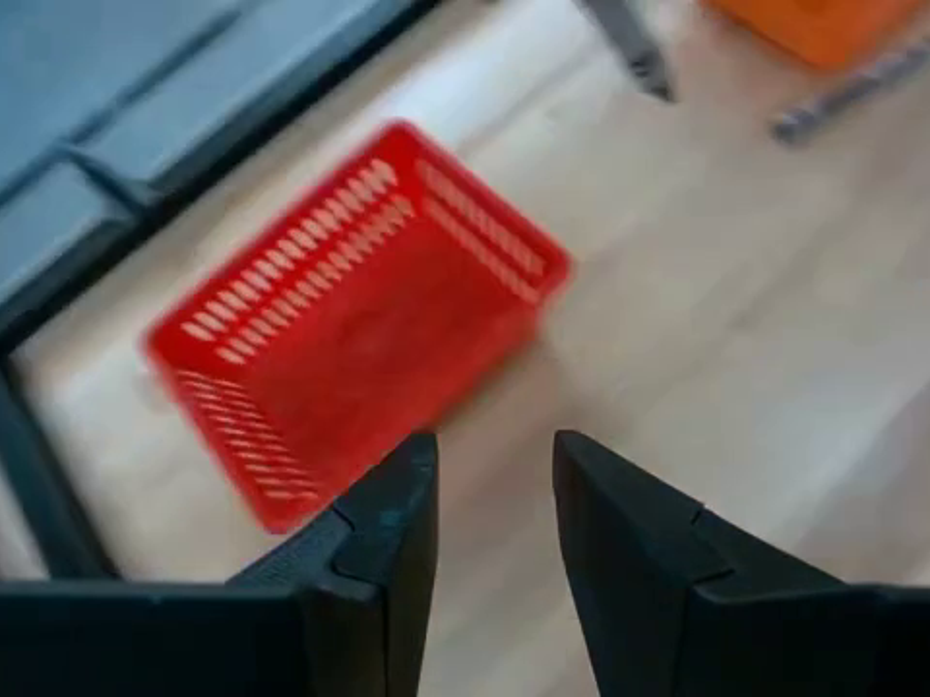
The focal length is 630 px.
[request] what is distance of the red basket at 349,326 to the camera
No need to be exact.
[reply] 31 cm or so.
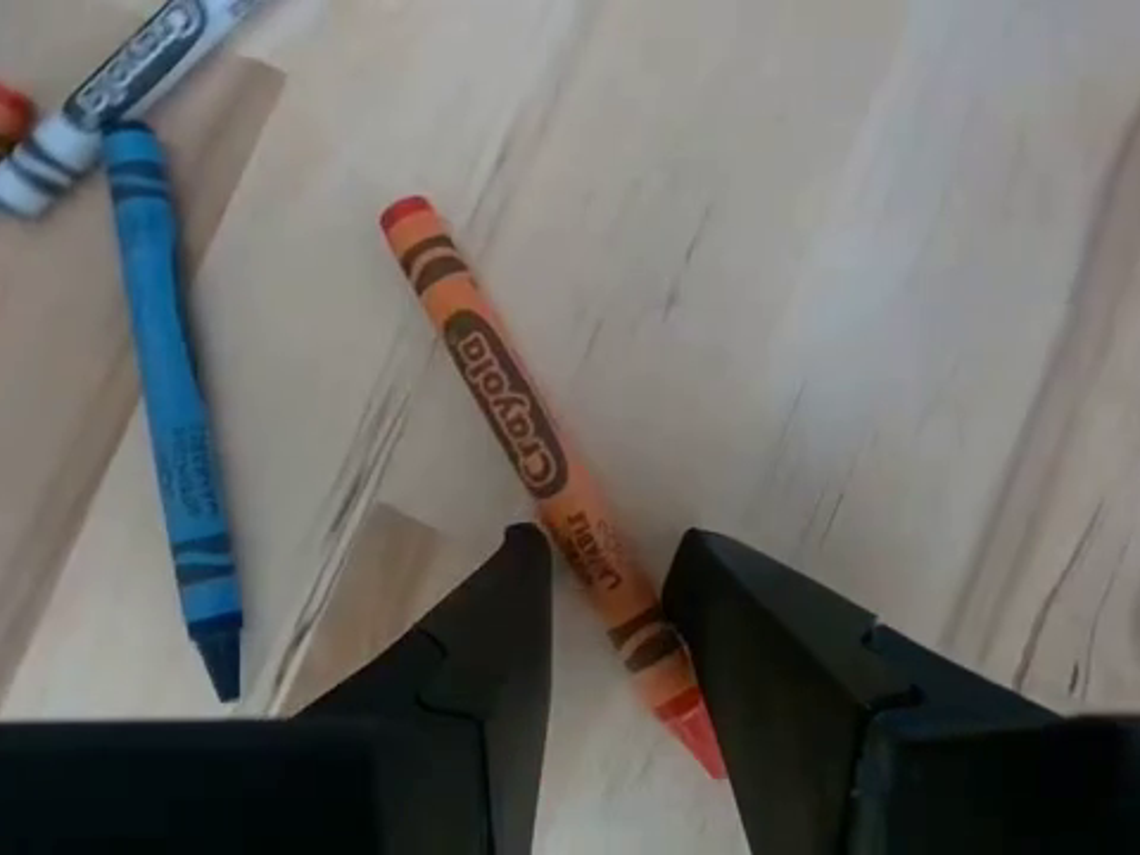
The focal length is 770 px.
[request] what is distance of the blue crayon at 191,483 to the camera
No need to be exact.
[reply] 9 cm or so.
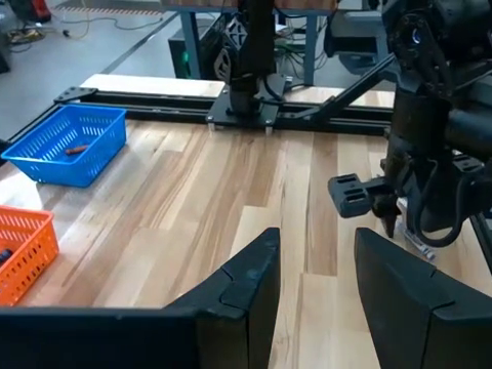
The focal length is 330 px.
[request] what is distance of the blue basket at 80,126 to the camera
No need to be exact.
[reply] 58 cm or so.
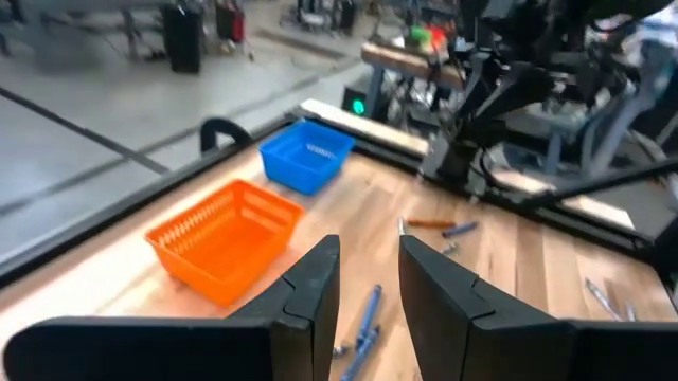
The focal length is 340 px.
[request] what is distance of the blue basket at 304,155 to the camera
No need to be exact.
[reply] 67 cm or so.
